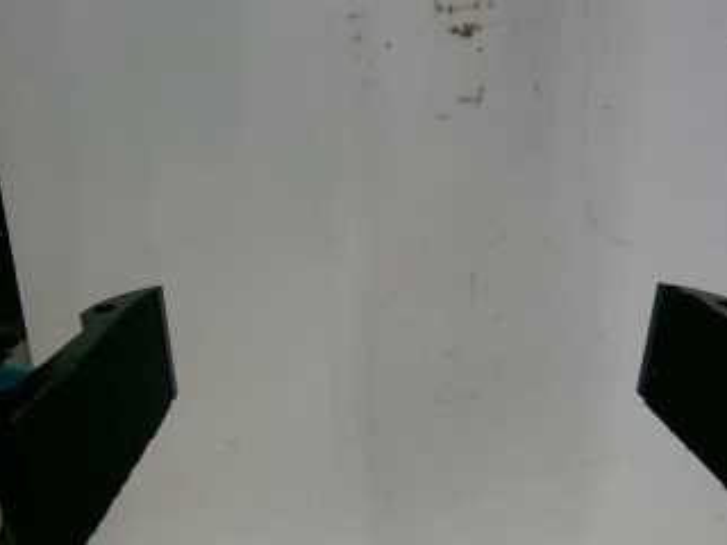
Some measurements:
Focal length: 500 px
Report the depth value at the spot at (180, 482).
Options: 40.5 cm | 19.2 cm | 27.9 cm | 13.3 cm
27.9 cm
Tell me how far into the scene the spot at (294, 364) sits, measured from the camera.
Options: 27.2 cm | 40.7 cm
27.2 cm
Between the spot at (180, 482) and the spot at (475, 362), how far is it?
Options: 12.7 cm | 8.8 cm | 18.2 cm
18.2 cm
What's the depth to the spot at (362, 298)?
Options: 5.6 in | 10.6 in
10.6 in
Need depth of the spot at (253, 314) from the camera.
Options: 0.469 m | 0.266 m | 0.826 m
0.266 m
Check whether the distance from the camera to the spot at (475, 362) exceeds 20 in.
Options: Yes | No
No
